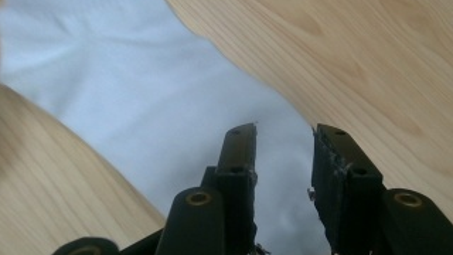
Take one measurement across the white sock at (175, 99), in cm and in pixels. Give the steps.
True span ≈ 8.1 cm
Edge pixels: (119, 169), (215, 50)
Span in pixels = sqrt((215 - 119)^2 + (169 - 50)^2) = 153 px
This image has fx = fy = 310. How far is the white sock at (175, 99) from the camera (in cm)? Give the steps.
Distance from the camera = focal length * true span / span in pixels = 310 * 8.1 / 153 = 16.4 cm
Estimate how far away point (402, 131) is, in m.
0.181
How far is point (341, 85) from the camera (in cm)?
18.1
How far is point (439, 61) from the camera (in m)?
0.196
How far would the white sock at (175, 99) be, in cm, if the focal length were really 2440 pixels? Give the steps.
Distance from the camera = focal length * true span / span in pixels = 2440 * 8.1 / 153 = 129.2 cm
